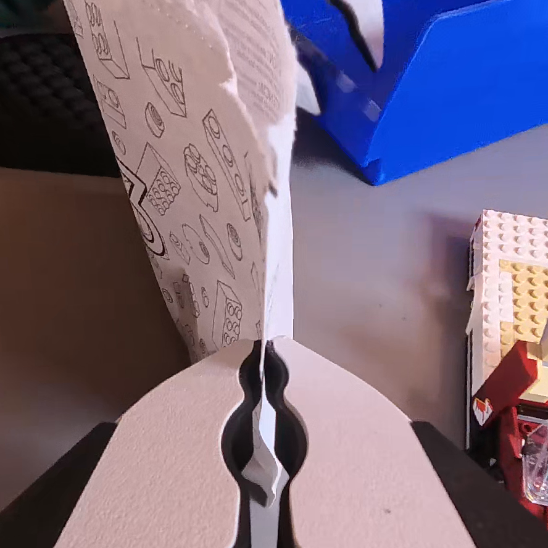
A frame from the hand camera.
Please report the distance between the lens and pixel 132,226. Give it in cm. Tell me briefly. The camera is separated from pixel 132,226 by 30.4 centimeters.
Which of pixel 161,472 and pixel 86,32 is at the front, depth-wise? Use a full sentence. For pixel 161,472 versus pixel 86,32, closer to the camera is pixel 161,472.
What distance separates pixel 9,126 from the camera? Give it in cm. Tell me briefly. Pixel 9,126 sits 32.8 centimeters from the camera.
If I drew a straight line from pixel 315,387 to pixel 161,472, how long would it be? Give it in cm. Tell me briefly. Going straight from pixel 315,387 to pixel 161,472 covers 3.8 centimeters.
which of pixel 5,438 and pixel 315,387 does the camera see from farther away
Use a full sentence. From the camera's viewpoint, the farther of pixel 5,438 and pixel 315,387 is pixel 5,438.
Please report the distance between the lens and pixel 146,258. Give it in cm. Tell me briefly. The photo places pixel 146,258 at a depth of 28.7 centimeters.
